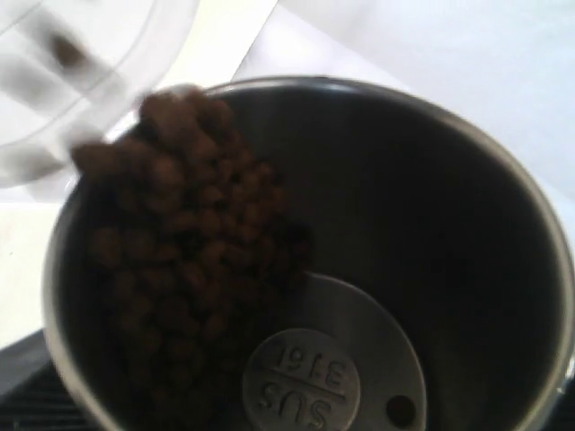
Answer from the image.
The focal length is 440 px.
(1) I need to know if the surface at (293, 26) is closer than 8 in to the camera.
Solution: no
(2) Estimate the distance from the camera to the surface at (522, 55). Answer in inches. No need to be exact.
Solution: 16 in
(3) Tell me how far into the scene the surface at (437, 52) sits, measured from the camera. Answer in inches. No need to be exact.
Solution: 17 in
